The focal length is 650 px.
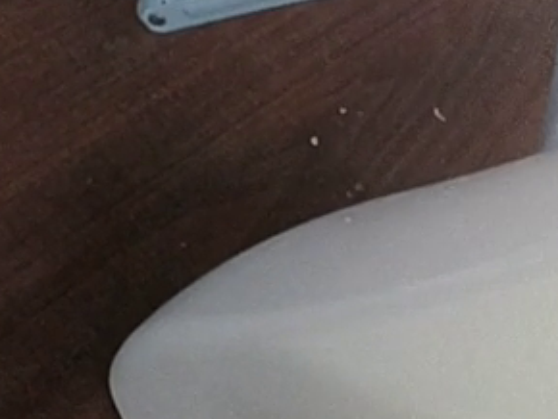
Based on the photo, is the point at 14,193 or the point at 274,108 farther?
the point at 274,108

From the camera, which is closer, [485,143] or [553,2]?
[485,143]

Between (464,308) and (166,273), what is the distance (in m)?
0.152

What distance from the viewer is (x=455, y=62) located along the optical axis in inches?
11.96

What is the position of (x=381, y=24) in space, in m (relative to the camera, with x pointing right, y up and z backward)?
(0.050, 0.088, -0.297)

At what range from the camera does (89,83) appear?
23.2 cm

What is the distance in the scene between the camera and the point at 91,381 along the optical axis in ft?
0.627

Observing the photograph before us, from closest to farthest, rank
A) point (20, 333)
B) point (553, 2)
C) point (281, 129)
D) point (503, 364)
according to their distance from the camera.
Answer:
point (503, 364), point (20, 333), point (281, 129), point (553, 2)

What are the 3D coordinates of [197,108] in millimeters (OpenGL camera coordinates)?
(-31, 38, -244)

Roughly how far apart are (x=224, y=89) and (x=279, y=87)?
0.024 m

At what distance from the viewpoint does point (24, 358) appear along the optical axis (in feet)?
0.612

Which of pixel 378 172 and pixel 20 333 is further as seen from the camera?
pixel 378 172

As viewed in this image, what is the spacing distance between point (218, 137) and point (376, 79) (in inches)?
3.22

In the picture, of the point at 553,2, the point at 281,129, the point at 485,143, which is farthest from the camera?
the point at 553,2

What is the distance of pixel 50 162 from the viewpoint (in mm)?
215

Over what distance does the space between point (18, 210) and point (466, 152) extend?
0.622ft

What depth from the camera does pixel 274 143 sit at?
249mm

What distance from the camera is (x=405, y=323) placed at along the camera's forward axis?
0.263 feet

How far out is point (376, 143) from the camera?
0.266 metres

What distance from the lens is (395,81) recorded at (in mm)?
284

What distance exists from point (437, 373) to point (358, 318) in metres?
0.013

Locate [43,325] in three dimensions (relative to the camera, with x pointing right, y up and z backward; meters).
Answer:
(-0.074, -0.037, -0.193)

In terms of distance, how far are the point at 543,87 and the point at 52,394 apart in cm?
27.7
